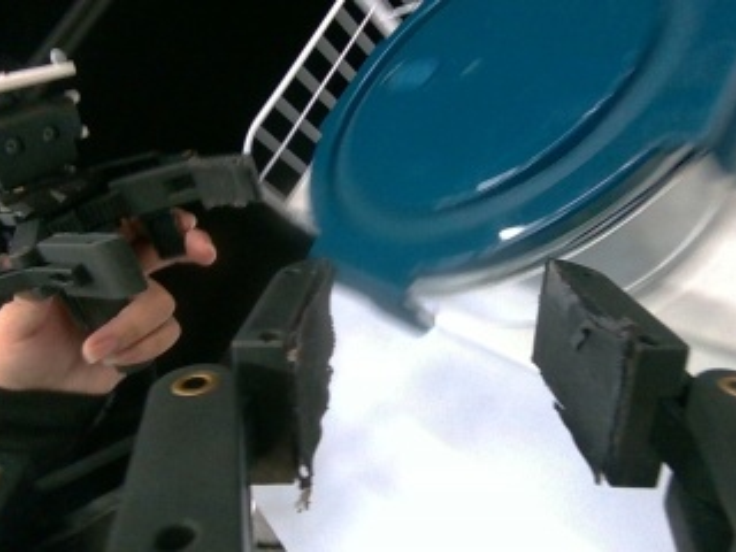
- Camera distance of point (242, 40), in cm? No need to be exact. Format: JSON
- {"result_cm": 114}
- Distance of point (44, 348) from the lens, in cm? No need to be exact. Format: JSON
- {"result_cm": 32}
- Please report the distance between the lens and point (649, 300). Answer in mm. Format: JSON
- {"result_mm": 340}
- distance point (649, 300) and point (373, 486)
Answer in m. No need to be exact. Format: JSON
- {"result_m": 0.27}
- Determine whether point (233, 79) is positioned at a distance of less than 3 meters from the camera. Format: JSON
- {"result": true}
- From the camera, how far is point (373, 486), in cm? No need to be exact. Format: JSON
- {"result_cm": 44}
